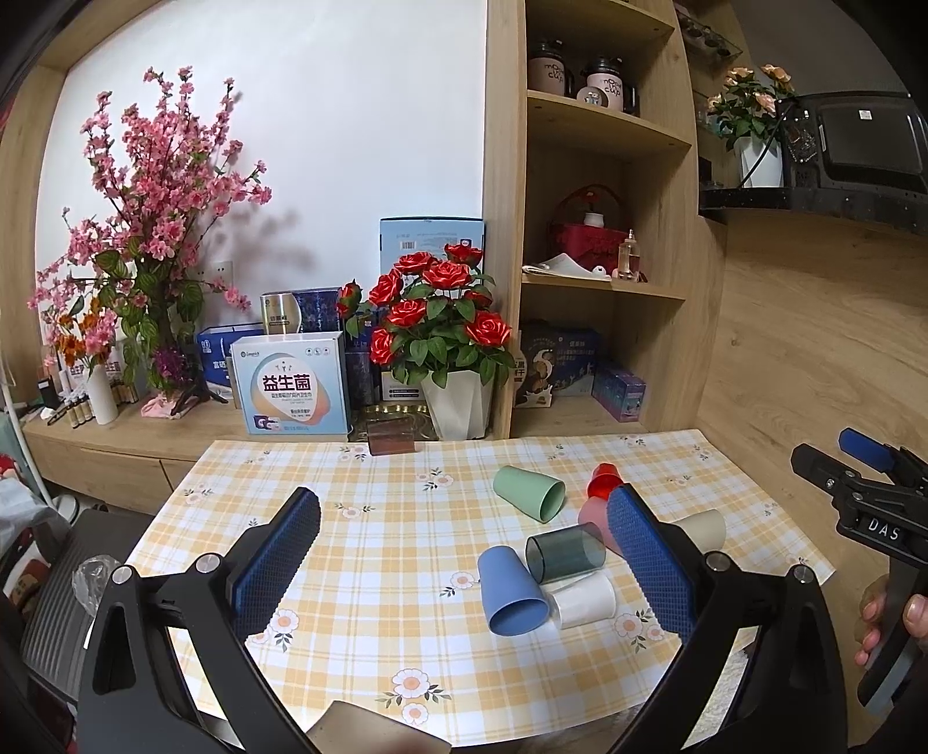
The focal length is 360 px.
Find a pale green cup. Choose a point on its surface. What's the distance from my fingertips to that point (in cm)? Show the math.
Where the fingertips would meet: at (461, 477), depth: about 13.1 cm
Pale green cup: at (536, 493), depth: about 51.4 cm
Forward = object depth - fingertip depth = 51.4 - 13.1 = 38.3 cm
Right of the fingertips: about 11.3 cm
Down from the fingertips: about 13.0 cm
Straight-line distance = sqrt(forward^2 + right^2 + down^2) = sqrt(38.3^2 + 11.3^2 + 13.0^2) = 42.0 cm
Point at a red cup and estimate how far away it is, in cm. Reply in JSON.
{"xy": [607, 477], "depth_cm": 55.8}
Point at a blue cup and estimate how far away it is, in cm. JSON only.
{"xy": [520, 611], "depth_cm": 35.8}
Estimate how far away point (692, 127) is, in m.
0.536
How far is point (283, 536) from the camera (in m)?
0.084
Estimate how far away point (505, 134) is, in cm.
62.4
